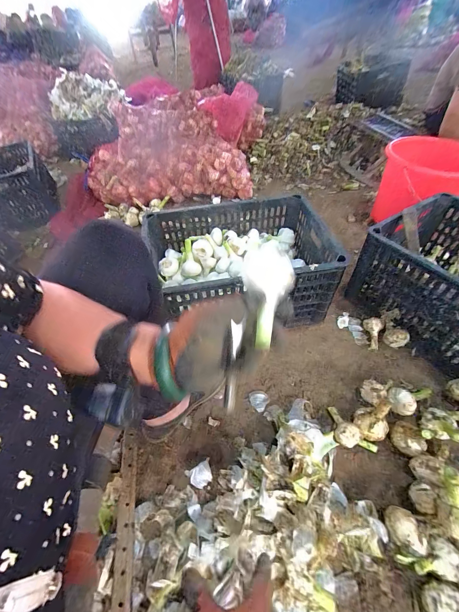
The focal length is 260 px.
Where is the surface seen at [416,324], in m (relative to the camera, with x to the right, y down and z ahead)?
(0.438, 0.043, 0.598)

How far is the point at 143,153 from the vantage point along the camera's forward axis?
1104 mm

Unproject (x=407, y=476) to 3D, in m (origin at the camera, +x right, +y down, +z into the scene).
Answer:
(0.321, 0.307, 0.460)

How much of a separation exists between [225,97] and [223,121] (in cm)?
9.0

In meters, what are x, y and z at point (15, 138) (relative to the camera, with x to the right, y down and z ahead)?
(-1.217, -0.956, 1.453)

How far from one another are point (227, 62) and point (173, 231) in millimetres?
1500

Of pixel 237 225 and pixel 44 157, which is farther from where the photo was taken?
pixel 44 157

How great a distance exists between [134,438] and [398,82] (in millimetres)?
2204

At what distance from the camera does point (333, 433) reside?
0.497 metres

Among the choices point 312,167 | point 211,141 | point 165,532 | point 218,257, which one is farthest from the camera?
point 312,167

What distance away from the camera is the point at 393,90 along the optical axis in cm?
156.2

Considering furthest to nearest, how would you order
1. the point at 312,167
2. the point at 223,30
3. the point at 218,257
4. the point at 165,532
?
the point at 223,30 → the point at 312,167 → the point at 218,257 → the point at 165,532

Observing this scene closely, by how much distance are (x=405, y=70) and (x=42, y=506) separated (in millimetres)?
2178

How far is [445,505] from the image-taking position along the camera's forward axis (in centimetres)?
37.3

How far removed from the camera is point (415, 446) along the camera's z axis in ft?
1.524

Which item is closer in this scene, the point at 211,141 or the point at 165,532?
the point at 165,532

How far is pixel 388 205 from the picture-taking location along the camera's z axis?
3.295 ft

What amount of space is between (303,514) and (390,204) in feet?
3.499

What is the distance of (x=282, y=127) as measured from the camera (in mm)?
1273

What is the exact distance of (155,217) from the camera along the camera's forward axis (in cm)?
68.8

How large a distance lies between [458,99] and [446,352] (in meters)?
1.121

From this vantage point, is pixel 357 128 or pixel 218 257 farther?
pixel 357 128

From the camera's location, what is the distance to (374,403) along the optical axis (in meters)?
0.521
